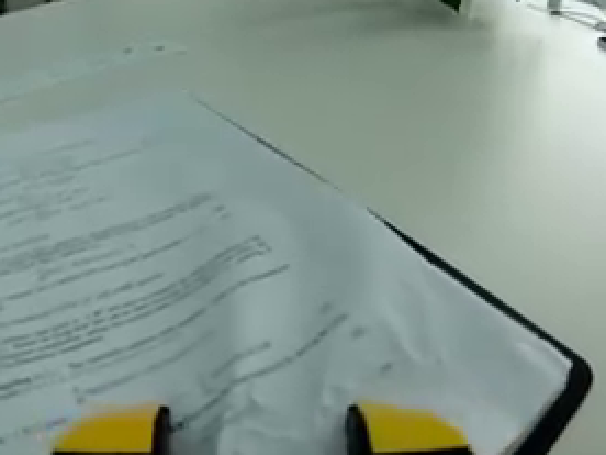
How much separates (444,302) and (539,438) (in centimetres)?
6.0

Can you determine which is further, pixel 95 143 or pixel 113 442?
pixel 95 143

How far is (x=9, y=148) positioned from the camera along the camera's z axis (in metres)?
0.244

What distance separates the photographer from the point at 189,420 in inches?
4.68

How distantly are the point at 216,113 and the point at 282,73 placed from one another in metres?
0.105

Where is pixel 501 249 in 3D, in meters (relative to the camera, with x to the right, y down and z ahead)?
(0.093, 0.011, 0.202)

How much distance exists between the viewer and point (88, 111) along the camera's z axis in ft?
1.010

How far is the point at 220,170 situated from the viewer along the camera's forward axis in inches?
9.07

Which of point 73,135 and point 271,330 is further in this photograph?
point 73,135

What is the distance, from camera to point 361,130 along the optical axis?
11.51 inches

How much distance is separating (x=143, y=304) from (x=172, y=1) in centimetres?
69.0

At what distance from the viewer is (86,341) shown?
13.8 cm

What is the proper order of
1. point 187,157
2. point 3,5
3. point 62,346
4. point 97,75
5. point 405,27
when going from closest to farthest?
point 62,346 < point 187,157 < point 97,75 < point 405,27 < point 3,5

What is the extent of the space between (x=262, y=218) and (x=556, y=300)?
13.4 cm

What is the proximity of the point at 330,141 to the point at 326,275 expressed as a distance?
130 millimetres

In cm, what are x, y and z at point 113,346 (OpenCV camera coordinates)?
(-6.1, 3.9, 13.8)

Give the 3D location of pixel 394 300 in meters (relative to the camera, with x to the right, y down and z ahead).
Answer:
(0.032, 0.025, 0.158)

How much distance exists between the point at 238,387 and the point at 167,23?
545mm

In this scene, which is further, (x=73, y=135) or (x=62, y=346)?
(x=73, y=135)

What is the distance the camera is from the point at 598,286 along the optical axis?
0.597 feet

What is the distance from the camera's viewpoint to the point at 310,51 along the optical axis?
1.444 feet

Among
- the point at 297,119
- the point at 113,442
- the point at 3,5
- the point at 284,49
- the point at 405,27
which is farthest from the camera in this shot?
the point at 3,5

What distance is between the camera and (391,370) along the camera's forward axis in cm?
13.4
